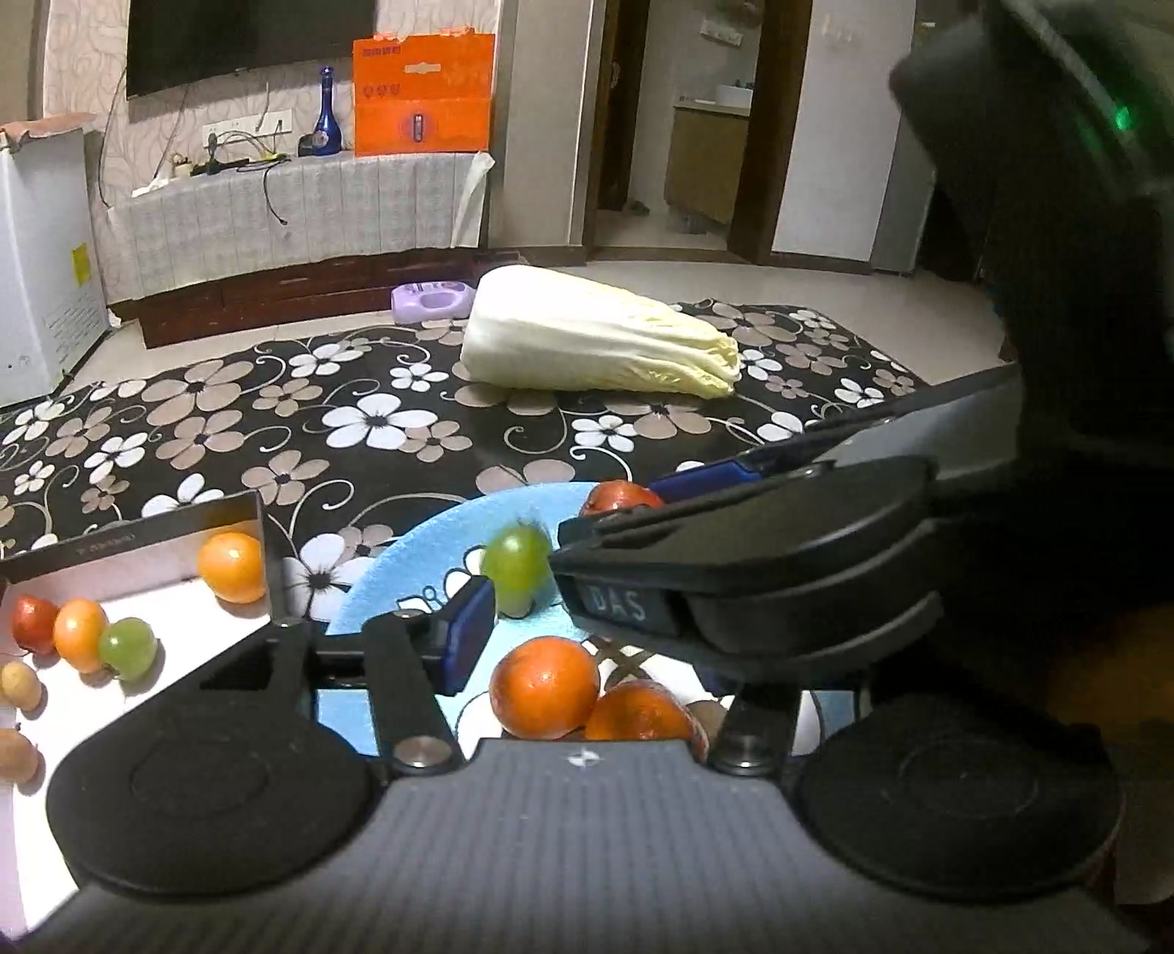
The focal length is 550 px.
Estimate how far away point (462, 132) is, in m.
1.392
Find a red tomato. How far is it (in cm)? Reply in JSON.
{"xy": [609, 492], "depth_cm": 19.9}
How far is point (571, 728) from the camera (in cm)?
16.7
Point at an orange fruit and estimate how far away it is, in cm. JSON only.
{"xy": [544, 687], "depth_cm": 16.7}
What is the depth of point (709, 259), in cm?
256.4
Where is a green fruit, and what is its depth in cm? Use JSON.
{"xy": [515, 564], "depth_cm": 21.7}
